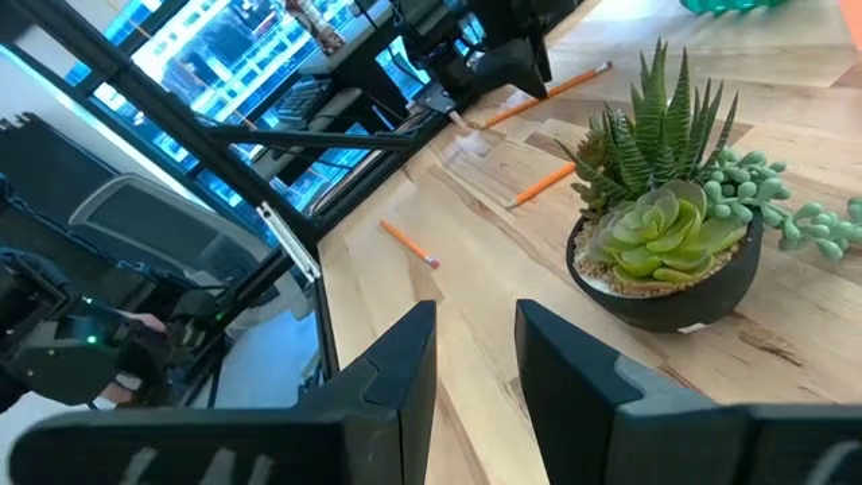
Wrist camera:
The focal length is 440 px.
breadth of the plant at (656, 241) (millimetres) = 60
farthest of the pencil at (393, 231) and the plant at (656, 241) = pencil
